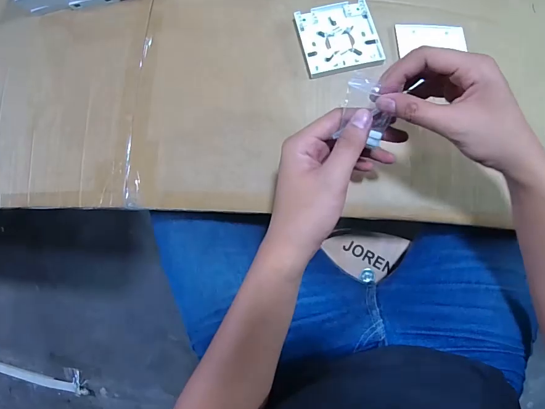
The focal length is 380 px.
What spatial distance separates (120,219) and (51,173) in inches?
29.53

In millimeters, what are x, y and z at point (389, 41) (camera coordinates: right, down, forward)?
(133, -197, 408)

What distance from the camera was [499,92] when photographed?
0.237 meters

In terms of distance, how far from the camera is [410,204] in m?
0.408

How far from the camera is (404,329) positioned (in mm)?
395

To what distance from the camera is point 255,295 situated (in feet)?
1.070

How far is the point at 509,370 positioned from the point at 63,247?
1.385 m

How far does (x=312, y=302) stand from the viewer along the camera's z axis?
0.441m

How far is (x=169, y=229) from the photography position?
50.2cm

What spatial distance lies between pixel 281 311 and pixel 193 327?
183mm

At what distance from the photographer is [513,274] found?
0.399m

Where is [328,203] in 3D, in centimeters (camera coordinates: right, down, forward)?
(4.5, -0.1, 30.4)

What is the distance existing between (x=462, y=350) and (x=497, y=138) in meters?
0.251

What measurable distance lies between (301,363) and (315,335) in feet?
0.131

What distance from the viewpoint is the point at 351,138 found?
29.8 centimetres

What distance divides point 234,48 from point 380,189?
242mm

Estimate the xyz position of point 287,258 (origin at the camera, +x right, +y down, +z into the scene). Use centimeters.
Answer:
(1.2, 4.5, 31.3)

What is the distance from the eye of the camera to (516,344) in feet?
1.233
